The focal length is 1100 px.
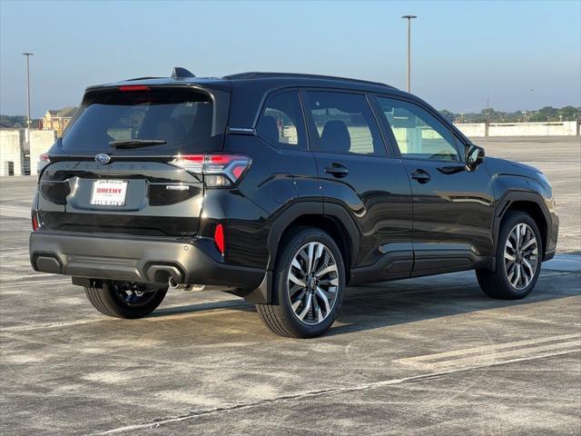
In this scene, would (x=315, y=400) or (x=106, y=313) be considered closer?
(x=315, y=400)

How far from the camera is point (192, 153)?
700cm

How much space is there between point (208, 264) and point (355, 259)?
1441 mm

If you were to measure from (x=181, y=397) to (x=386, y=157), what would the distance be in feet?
10.0

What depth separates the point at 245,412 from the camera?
5.59 metres

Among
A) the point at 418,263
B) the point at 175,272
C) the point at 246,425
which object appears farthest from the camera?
the point at 418,263

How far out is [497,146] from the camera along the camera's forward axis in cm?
6525

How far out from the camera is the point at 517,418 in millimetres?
5484

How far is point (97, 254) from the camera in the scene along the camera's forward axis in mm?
7277

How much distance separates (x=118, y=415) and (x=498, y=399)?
2015 mm

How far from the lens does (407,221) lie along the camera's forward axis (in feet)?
27.5

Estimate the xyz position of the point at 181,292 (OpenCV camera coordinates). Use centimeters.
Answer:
(-102, 70, 1020)

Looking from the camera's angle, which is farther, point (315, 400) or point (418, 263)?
point (418, 263)

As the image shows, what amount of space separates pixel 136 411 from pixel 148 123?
236 cm

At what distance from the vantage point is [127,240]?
7113 millimetres

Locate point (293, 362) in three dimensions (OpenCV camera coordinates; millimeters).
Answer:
(20, 904, 6848)

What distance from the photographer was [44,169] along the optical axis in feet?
25.4

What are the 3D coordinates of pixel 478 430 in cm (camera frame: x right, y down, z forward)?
(90, 102, 526)

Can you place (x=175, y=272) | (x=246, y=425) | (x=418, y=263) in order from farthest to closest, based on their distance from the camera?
(x=418, y=263)
(x=175, y=272)
(x=246, y=425)

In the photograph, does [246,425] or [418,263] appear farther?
[418,263]

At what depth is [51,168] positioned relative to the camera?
765cm

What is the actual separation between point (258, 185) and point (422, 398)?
196 cm

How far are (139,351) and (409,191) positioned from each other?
8.13ft
